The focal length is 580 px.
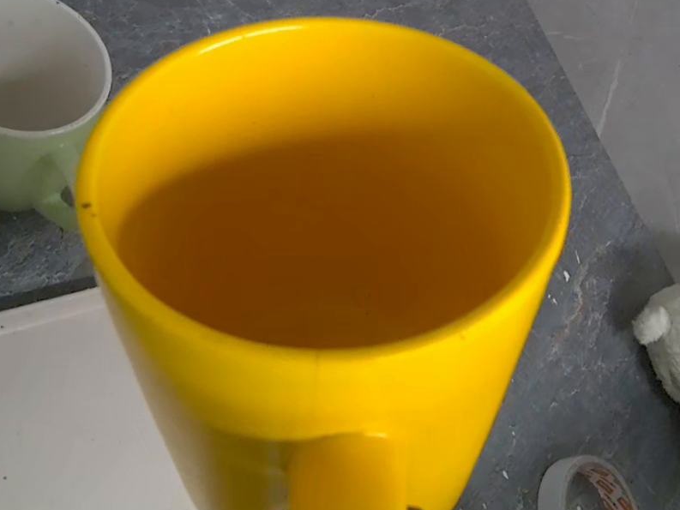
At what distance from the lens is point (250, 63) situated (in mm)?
121

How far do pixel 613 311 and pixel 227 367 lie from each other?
0.606 metres

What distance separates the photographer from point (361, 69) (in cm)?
12.6

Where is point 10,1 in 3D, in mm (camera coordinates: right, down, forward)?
(-169, -122, 292)

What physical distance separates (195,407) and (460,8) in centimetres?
67.7

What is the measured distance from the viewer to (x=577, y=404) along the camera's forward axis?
52.6 cm

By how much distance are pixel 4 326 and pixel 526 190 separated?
0.310 metres

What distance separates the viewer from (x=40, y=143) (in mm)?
274

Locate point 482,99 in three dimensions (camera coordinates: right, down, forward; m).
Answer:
(0.029, -0.030, 0.116)

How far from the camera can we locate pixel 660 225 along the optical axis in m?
0.735

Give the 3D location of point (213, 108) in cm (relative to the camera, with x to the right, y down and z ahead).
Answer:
(-2.7, -3.0, 12.2)

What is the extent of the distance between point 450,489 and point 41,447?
0.278 m

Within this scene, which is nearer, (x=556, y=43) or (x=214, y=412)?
(x=214, y=412)

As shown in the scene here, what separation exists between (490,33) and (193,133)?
646 millimetres

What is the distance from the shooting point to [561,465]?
47.3 cm

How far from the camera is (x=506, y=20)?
713 millimetres

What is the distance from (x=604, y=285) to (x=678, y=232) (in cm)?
19.3

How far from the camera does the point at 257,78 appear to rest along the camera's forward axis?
0.124 m

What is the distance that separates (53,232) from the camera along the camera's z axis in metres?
0.358
